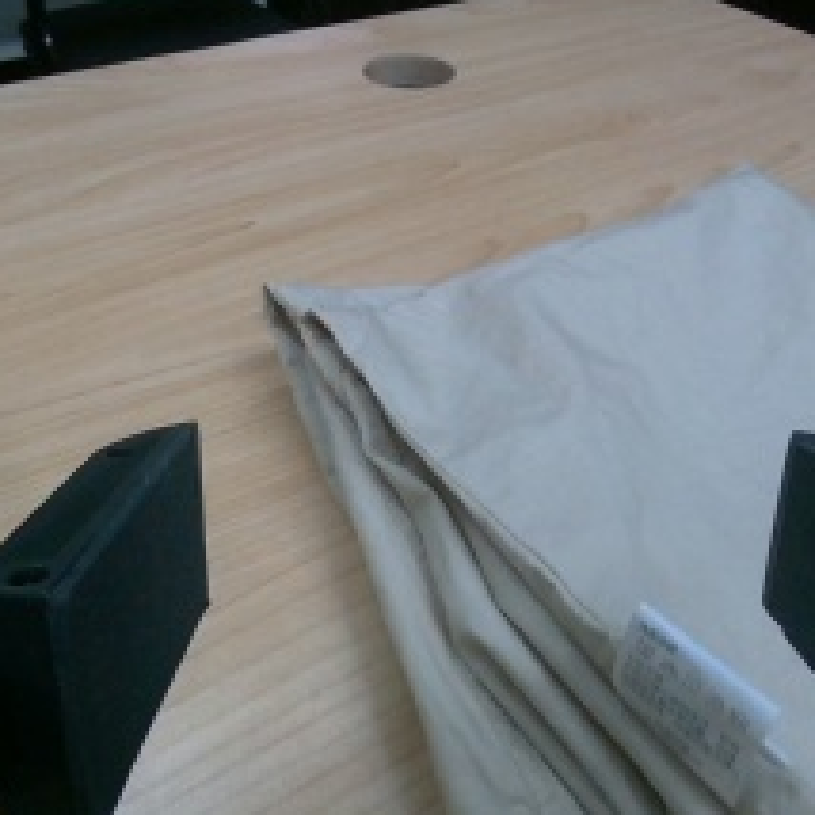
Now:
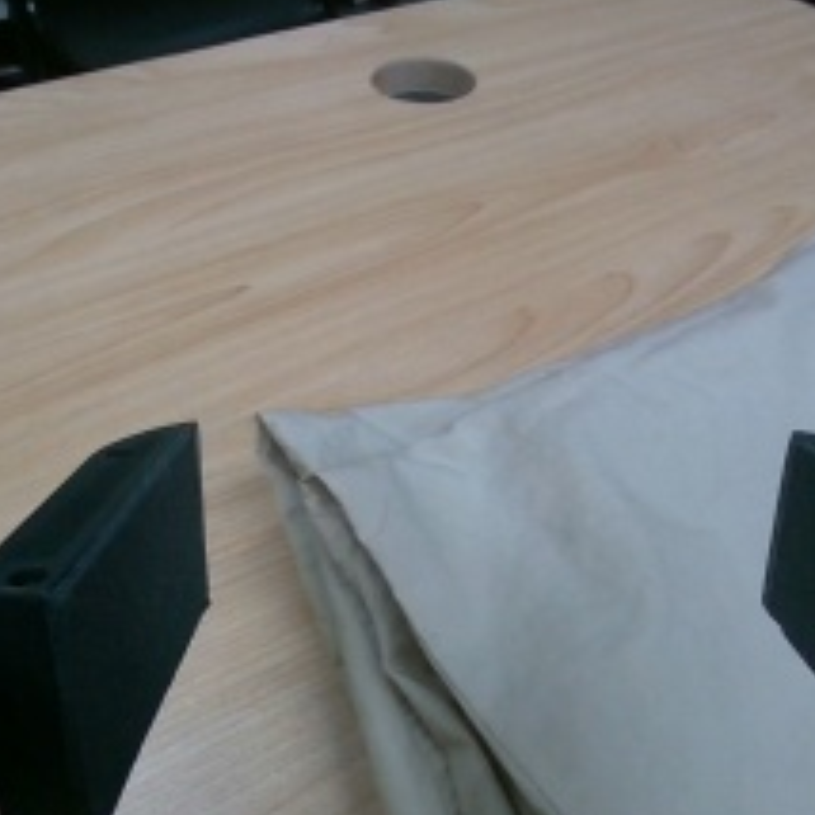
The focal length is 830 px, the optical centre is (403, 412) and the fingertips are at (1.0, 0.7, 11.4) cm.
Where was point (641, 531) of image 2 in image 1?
[571, 353]
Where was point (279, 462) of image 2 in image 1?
[281, 322]
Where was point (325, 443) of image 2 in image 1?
[319, 301]
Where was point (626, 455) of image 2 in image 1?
[563, 306]
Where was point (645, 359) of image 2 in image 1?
[582, 246]
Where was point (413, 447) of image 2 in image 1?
[391, 306]
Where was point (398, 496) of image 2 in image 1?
[378, 332]
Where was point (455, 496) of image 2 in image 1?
[425, 339]
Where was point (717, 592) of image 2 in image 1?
[634, 400]
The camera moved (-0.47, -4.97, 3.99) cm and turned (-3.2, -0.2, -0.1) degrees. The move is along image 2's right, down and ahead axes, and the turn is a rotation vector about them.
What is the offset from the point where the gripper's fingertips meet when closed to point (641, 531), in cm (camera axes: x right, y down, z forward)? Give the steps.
In image 1: (571, 353)
Lens distortion: small
Corrected for the turn = (571, 353) rotated by (3.2, 0.2, 0.1) degrees = (575, 306)
Disparity in y = 306 - 531 = -225 px
Pixels from centre = 306 - 412 = -106 px
Depth = (focal length * move down - pixels from centre * move ahead) / disparity = (830 * (-4.97) - (-106) * 3.99) / (-225) = (-4125.1 - (-422.94)) / (-225) = -3702.16 / (-225) = 16.5 cm
Right of the camera = (x - centre x) * depth / focal length = (641 - 403) * 16.5 / 830 = 4.7 cm
Down from the camera = (y - centre y) * depth / focal length = (531 - 412) * 16.5 / 830 = 2.4 cm
Offset = (right, down, depth) - fingertips = (4.7, 2.4, 16.5) - (1.0, 0.7, 11.4) = (3.7, 1.7, 5.1) cm
Between the fingers? no
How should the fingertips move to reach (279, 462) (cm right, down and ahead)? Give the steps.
In image 1: (281, 322)
Lens distortion: small
Corrected for the turn = (281, 322) rotated by (3.2, 0.2, 0.1) degrees = (283, 275)
Disparity in y = 275 - 462 = -187 px
Pixels from centre = 275 - 412 = -137 px
Depth = (focal length * move down - pixels from centre * move ahead) / disparity = (830 * (-4.97) - (-137) * 3.99) / (-187) = (-4125.1 - (-546.63)) / (-187) = -3578.47 / (-187) = 19.1 cm
Right of the camera = (x - centre x) * depth / focal length = (279 - 403) * 19.1 / 830 = -2.9 cm
Down from the camera = (y - centre y) * depth / focal length = (462 - 412) * 19.1 / 830 = 1.2 cm
Offset = (right, down, depth) - fingertips = (-2.9, 1.2, 19.1) - (1.0, 0.7, 11.4) = (-3.9, 0.5, 7.7) cm
Between the fingers? no
